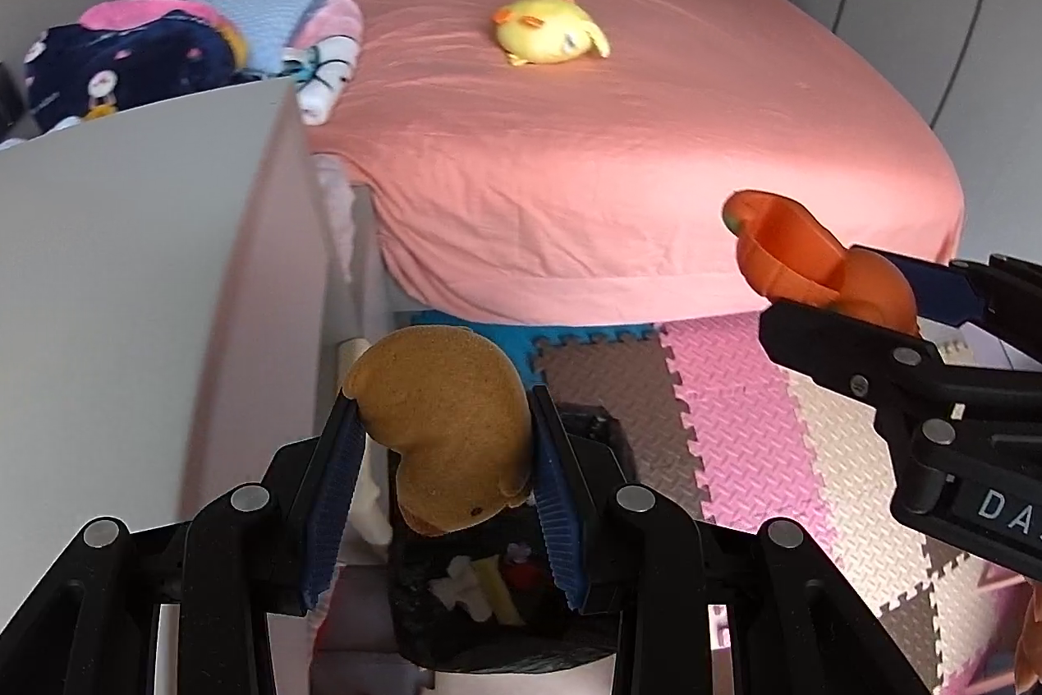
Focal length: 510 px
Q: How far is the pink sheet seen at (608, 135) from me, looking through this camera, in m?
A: 0.751 metres
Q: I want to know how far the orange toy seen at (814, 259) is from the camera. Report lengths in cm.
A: 11.7 centimetres
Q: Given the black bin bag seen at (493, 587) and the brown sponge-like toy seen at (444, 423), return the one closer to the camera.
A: the brown sponge-like toy
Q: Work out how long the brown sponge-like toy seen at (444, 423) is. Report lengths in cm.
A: 4.5 centimetres
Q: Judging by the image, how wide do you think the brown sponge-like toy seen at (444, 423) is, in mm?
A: 31 millimetres
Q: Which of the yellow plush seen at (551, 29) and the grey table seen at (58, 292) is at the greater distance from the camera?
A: the yellow plush
